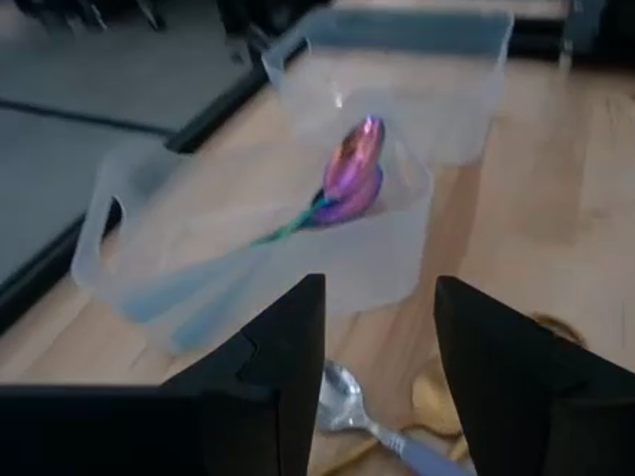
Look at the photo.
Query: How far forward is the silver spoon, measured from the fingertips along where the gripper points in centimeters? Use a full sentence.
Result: The forward offset of the silver spoon from the gripper's fingertips along the gripper's axis is 9.6 cm.
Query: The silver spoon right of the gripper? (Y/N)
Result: N.
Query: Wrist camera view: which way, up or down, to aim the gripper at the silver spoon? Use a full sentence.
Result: To be aimed dead at the silver spoon, I should move in my camera view down.
